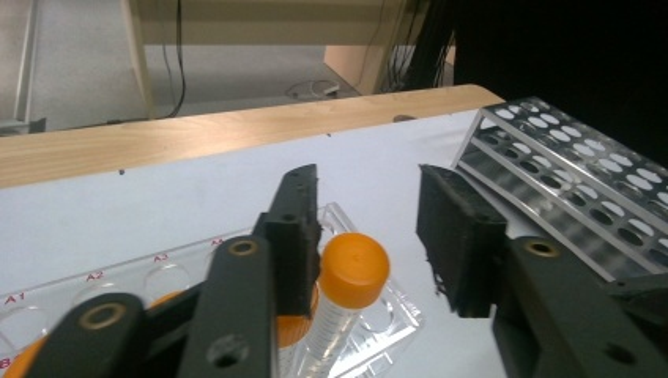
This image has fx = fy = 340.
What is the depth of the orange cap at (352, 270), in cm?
10.1
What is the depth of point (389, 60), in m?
1.805
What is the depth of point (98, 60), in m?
1.817
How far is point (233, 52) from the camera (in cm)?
219.8
